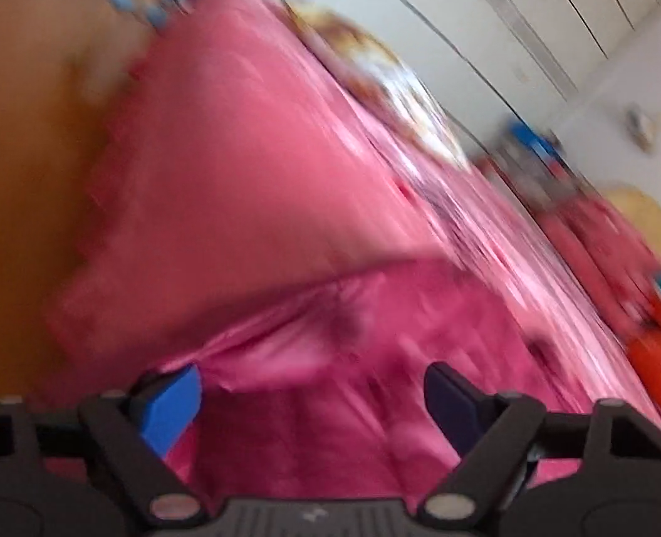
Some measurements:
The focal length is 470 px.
The distance between the lens and the spot at (314, 129) is 0.482 m.
For the spot at (653, 386) versus the spot at (370, 119), closer to the camera is the spot at (370, 119).
From the lens, the spot at (562, 164) is about 2.438 m away.
The distance from the camera to the spot at (31, 99) is 0.952 m.
